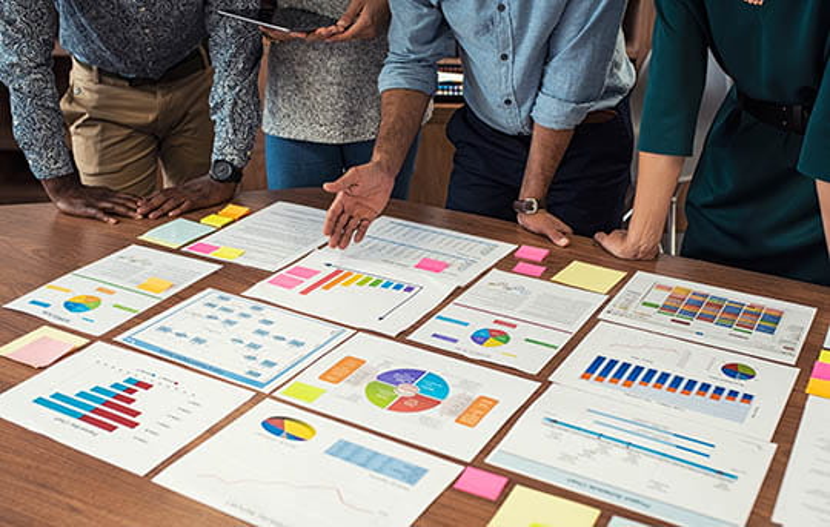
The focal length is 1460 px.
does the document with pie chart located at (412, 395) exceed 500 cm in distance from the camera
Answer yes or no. No.
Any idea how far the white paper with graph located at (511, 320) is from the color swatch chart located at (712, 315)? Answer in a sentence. I get 32 cm.
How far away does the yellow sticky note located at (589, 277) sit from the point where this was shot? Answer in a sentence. It's about 248 cm away.
